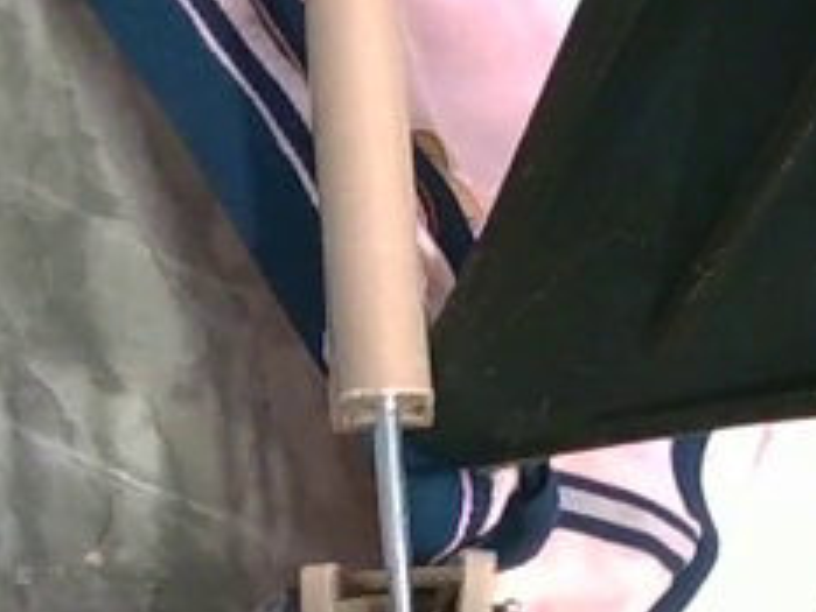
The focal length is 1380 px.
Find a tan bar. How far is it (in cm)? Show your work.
Location: (376, 295)
Edge pixels: (309, 32), (400, 26)
Size in pixels = √((400 − 309)² + (32 − 26)²) = 91 px
True size ≈ 1.0 cm
Depth = focal length × true size ÷ size in pixels = 1380 × 1.0 ÷ 91 = 15.2 cm
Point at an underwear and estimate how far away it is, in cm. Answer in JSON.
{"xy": [702, 575], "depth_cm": 25.1}
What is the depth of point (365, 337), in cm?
15.3
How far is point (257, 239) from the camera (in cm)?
21.4
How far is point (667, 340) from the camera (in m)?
0.155
